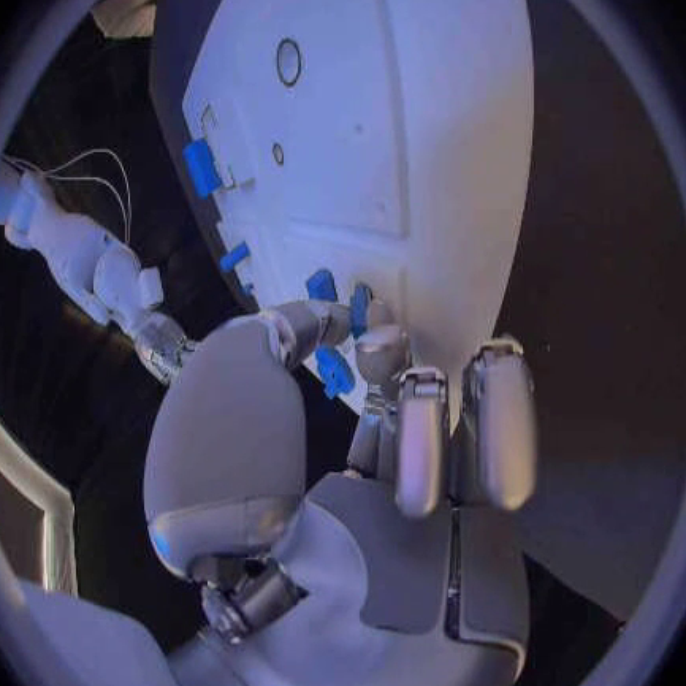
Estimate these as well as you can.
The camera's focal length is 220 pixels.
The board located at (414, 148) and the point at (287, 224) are 4.7 in apart.
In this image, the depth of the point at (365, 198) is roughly 3.9 in.
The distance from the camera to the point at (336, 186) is 4.1 in.
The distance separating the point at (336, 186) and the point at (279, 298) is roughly 6.8 in.
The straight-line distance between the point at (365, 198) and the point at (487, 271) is 2.5 in.
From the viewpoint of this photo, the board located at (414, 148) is 2.9 in away.
